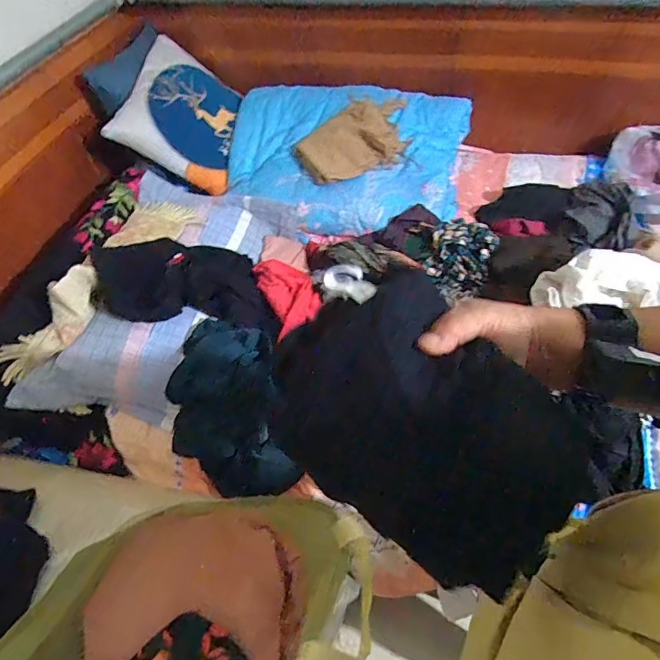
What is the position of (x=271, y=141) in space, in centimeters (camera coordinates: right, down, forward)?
(-17.2, -55.1, 129.1)

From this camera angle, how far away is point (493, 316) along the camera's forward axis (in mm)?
301

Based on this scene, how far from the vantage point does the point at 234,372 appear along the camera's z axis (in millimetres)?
880

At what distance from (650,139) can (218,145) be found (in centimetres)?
111.0

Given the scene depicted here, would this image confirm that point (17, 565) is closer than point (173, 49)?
Yes

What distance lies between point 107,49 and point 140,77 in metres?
0.095

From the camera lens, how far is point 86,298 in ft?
2.916

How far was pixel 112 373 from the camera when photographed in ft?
2.887

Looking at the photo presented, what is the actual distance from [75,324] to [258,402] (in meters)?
0.399

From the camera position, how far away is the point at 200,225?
3.588ft

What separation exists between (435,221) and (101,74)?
971 mm

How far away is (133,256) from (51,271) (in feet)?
0.992

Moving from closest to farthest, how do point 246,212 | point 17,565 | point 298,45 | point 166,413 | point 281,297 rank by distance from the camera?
1. point 17,565
2. point 166,413
3. point 281,297
4. point 246,212
5. point 298,45

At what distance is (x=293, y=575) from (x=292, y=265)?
71.8cm

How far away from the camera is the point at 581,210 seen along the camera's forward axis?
3.472 feet

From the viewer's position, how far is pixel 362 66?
133.3 cm

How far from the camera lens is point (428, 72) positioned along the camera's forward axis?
1.285 metres

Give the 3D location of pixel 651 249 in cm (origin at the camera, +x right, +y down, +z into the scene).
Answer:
(66.1, -16.6, 90.6)

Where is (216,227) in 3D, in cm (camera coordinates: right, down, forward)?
(-28.5, -25.8, 110.6)

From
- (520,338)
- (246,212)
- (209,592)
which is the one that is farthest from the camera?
(246,212)

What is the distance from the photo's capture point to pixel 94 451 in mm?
871

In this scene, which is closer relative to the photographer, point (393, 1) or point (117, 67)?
point (393, 1)

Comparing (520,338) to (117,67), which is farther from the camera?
(117,67)
